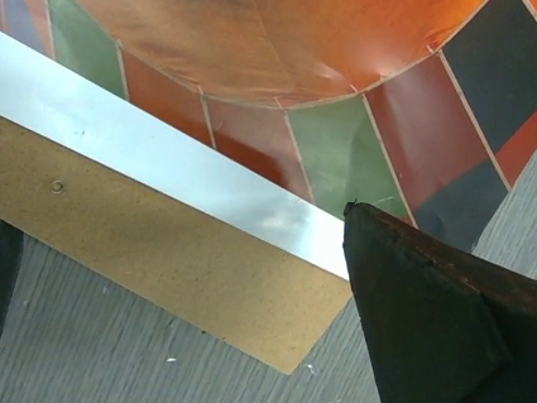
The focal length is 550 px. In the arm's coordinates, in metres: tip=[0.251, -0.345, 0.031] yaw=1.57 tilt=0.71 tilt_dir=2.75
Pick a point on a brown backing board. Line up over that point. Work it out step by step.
Brown backing board: at (211, 273)
Going straight down, the gripper lands at: (181, 210)
Error right in the picture ≈ 0.010 m
Error up in the picture ≈ -0.021 m
Picture right, in the arm's axes = (cos(yaw), sin(yaw)) = (cos(1.57), sin(1.57)) = (0.001, 1.000)
Picture up, in the arm's axes = (-sin(yaw), cos(yaw)) = (-1.000, 0.001)
Move = error right × picture right + error up × picture up = 0.010 × (0.001, 1.000) + (-0.021) × (-1.000, 0.001) = (0.021, 0.010) m
Goal = tip + move = (0.251, -0.345) + (0.021, 0.010) = (0.272, -0.335) m
Length of the move = √(0.021² + 0.010²) = 0.023 m
Lined up to begin with (within 0.02 m)? 0.023 ≥ 0.02, so no
